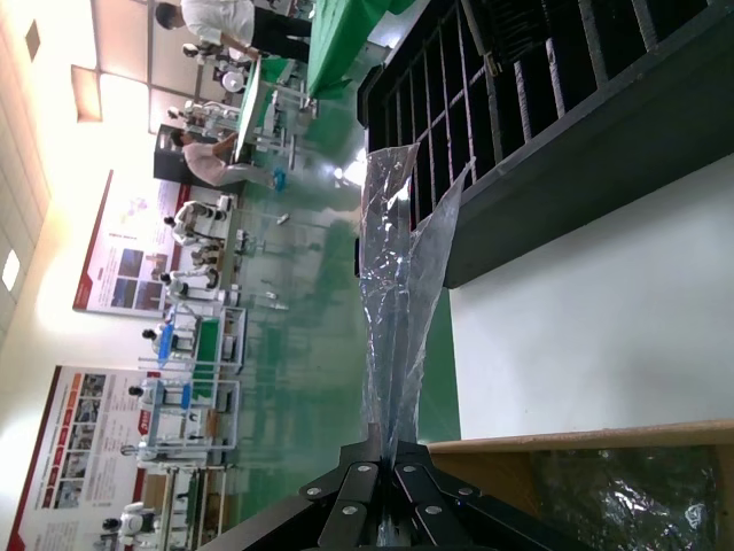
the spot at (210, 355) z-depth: 6.19 metres
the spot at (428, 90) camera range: 0.60 metres
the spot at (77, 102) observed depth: 7.58 metres
